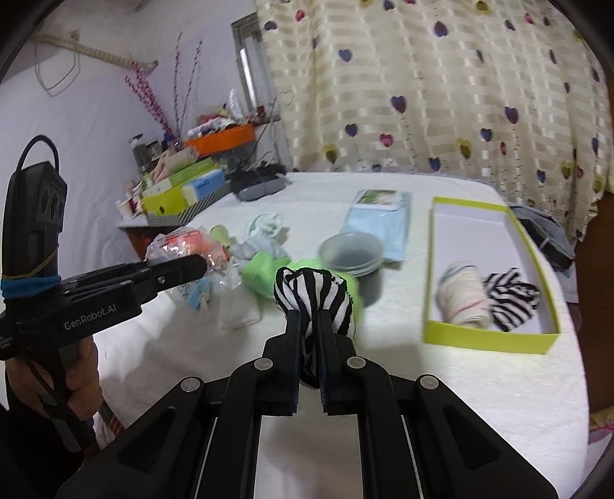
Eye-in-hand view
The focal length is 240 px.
Checking: how far is the cream sock roll at (462, 298) from my camera right now? In centimetres, please. Round it. Leave out the unit.

17

What's the 3D distance the point at (317, 266) to the cream sock roll at (462, 298)? In centimetres, please. Round it. Leave out the unit.

18

Which is closer: the black-and-white striped sock ball at (312, 298), the lime-green box at (487, 339)?

black-and-white striped sock ball

What is the direct line distance between the lime-green box at (487, 339) and the black-and-white striped sock ball at (312, 298)? In centimetres, please. Round it. Leave out the unit.

17

how much deeper in the frame is the point at (126, 204) than the point at (375, 276)
In centimetres, please. Round it. Leave out the unit.

66

Roughly how far is the point at (413, 75) from the point at (367, 322) in the actual scene? In centimetres, please. Round it. Leave out the unit.

71

How much farther from the viewer is the point at (228, 194) than the point at (413, 75)? In centimetres, please. Round it. Leave out the unit.

26

Pick the nearer of the point at (367, 322) and the point at (317, 266).

point at (367, 322)

